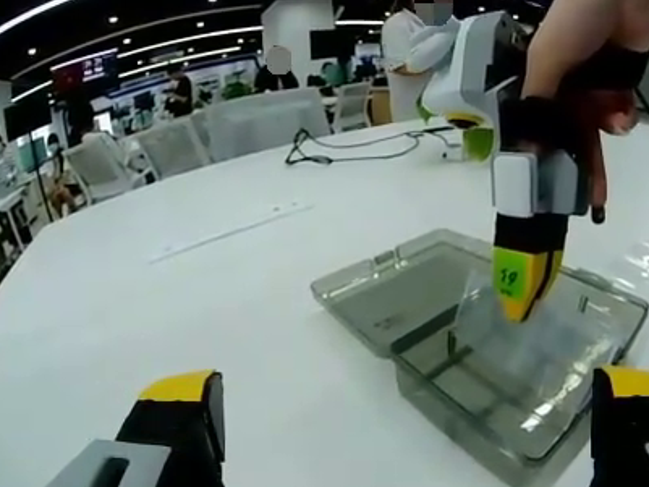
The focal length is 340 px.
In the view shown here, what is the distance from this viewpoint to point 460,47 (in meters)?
0.16

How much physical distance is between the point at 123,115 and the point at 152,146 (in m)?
4.32

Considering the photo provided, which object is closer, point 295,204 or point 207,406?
point 207,406

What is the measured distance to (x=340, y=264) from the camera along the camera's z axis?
0.39 metres

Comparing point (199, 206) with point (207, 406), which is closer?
point (207, 406)

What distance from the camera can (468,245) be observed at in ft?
1.06

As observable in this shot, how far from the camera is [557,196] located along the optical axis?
0.14 m

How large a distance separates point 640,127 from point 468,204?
138.4 cm

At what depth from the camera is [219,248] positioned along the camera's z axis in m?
0.48

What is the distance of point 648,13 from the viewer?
3.17 inches

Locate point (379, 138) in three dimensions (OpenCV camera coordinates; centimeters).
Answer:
(16.4, -32.7, 101.8)

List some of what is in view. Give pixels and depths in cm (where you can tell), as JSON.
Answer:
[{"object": "box", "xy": [413, 279], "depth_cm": 29.7}, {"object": "divider", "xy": [502, 345]}]

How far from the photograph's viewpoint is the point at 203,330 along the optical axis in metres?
0.32

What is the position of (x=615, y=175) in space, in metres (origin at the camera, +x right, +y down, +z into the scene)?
(0.594, -0.139, 0.507)

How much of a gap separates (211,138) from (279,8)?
4.75 m

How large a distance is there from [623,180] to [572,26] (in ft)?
1.96

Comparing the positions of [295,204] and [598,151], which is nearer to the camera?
[598,151]

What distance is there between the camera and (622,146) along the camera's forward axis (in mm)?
712
